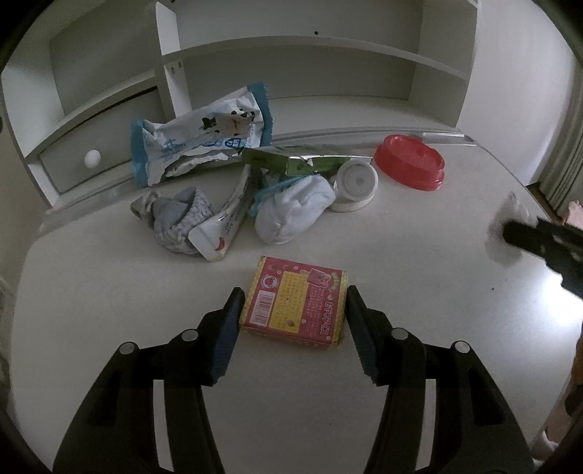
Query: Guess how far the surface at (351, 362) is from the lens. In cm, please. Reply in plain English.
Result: It's roughly 10.6 centimeters from the lens.
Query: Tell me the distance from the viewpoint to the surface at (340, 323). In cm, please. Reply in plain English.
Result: Roughly 10.1 centimeters from the viewpoint.
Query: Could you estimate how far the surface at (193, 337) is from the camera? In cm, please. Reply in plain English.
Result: About 7.2 centimeters from the camera.
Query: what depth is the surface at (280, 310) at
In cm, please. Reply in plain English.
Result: I'd estimate 10.5 centimeters.
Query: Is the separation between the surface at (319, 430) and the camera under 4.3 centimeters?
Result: no
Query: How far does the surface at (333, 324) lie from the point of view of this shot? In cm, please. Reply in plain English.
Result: The camera is 10.0 centimeters from the surface at (333, 324).
